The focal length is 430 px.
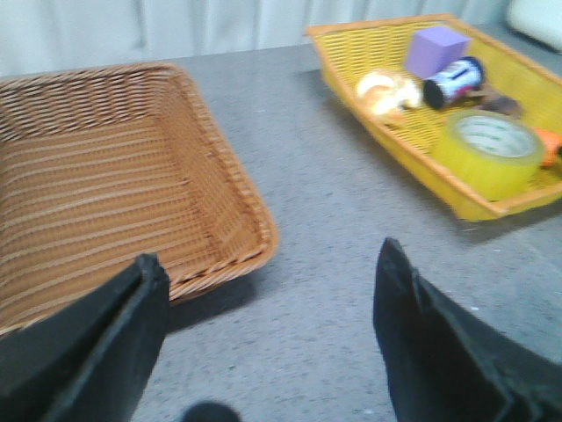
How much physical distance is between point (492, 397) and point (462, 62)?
61.9 centimetres

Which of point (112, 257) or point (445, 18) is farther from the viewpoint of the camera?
point (445, 18)

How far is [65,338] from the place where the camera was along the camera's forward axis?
7.1 cm

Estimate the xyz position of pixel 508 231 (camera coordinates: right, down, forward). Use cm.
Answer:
(23.6, 4.2, 45.1)

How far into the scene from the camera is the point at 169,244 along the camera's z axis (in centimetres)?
38.5

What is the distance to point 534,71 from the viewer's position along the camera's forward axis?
0.604 m

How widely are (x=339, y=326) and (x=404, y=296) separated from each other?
10.65 inches

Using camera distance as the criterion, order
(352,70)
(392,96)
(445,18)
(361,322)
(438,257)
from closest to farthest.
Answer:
(361,322)
(438,257)
(392,96)
(352,70)
(445,18)

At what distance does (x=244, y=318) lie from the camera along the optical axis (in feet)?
1.145

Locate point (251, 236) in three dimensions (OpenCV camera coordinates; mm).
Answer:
(-24, 36, 345)

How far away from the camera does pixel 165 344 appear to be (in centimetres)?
32.8

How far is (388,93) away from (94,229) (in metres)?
0.382

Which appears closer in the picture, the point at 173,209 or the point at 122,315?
the point at 122,315

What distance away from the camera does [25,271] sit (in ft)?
1.163

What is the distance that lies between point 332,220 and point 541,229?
0.221 metres

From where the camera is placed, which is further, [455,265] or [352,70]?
[352,70]

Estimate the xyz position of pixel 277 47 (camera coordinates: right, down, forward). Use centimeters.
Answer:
(-0.8, -25.8, 77.1)

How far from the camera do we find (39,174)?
0.448m

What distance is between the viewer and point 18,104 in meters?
0.480

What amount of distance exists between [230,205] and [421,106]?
37.1cm

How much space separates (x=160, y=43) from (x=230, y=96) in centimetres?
15.5

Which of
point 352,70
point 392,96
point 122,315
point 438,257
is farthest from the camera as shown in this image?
point 352,70

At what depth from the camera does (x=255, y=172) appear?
49.5 cm
